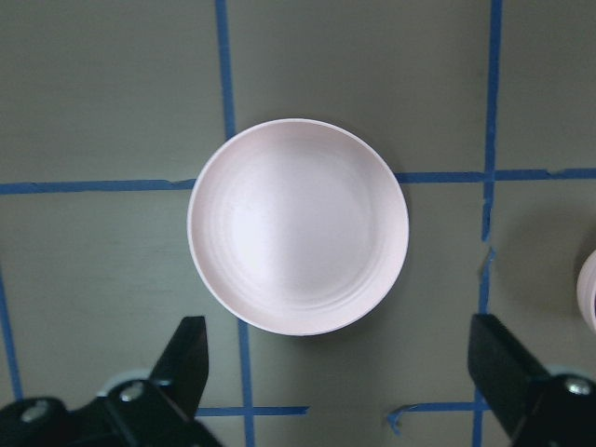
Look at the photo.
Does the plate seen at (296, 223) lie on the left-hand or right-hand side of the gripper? left
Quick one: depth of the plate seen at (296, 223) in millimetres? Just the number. 409
